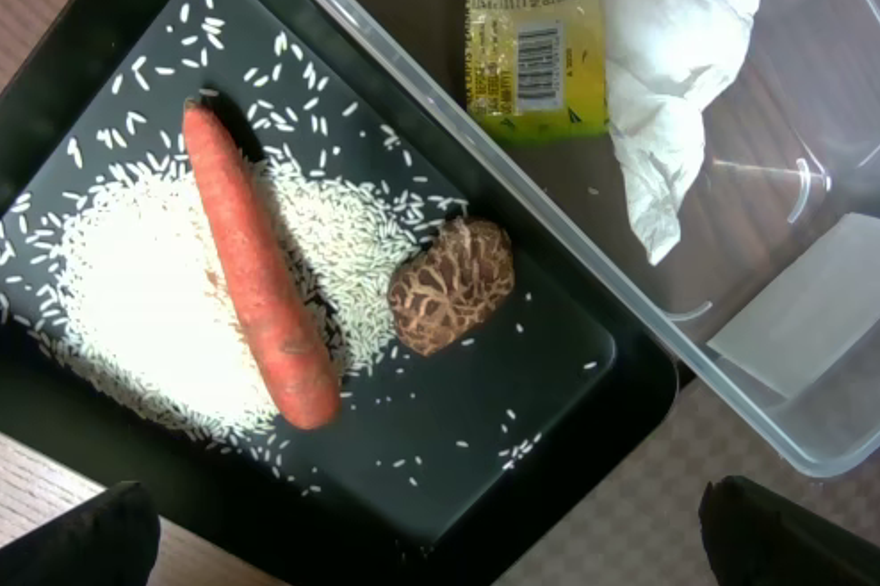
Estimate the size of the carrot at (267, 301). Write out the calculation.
Real size ~ 13.2 cm
Edge pixels: (185, 111), (320, 425)
Size in the image = sqrt((320 - 185)**2 + (425 - 111)**2) = 342 px
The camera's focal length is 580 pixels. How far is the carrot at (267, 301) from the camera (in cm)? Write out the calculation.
Distance from the camera = focal length * real size / size in the image = 580 * 13.2 / 342 = 22.4 cm
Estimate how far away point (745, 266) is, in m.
0.289
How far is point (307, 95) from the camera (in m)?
0.224
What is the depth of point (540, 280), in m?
0.271
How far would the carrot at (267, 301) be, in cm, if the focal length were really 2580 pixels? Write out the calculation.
Distance from the camera = focal length * real size / size in the image = 2580 * 13.2 / 342 = 99.6 cm
